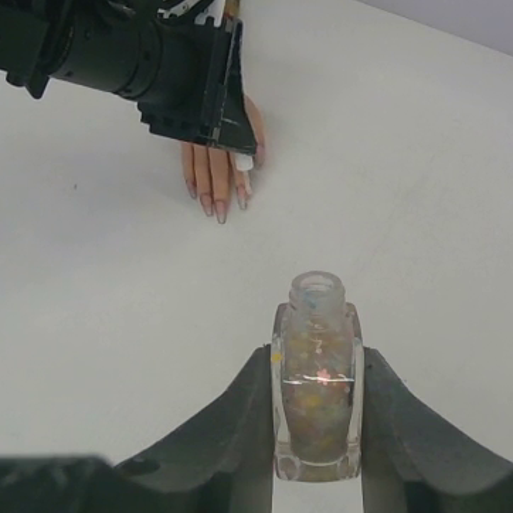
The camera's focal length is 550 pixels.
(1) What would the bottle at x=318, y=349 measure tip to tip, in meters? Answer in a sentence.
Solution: The estimated length of the bottle at x=318, y=349 is 0.048 meters.
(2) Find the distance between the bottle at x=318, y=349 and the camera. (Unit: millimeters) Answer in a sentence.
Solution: The bottle at x=318, y=349 appears at a camera distance of 121 millimeters.
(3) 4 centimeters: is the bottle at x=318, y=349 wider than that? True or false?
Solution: false
